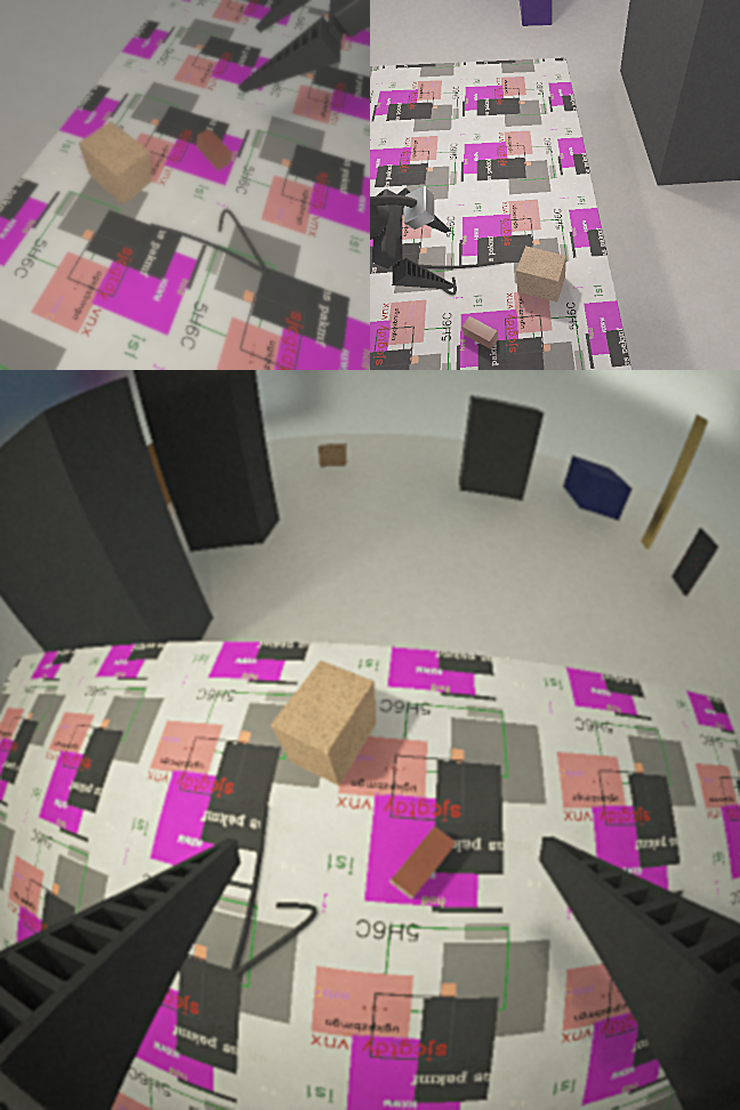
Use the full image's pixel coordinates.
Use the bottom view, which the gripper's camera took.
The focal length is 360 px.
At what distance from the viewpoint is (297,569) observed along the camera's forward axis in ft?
5.48

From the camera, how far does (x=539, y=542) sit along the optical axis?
5.908ft

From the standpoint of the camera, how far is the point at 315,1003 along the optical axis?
0.889 ft

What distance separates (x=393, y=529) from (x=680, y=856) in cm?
209.8

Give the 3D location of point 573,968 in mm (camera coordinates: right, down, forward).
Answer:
(202, 235, 266)

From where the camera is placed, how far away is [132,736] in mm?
418

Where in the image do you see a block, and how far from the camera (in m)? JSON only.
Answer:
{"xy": [423, 862], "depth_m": 0.302}

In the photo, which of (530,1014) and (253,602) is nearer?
(530,1014)

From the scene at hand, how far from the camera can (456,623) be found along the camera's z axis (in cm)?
143.6

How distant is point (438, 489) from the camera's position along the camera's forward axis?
85.68 inches

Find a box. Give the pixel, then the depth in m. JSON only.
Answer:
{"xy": [329, 722], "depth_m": 0.318}

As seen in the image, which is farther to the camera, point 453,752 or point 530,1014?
point 453,752

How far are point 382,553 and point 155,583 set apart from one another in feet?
3.78

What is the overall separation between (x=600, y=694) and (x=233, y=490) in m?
1.99

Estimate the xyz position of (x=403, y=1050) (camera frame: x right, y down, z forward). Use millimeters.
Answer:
(24, 294, 243)

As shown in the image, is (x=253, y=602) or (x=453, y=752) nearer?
(x=453, y=752)

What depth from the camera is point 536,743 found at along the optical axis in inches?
15.36

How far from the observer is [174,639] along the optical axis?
1.25 metres

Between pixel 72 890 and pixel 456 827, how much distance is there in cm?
48.8
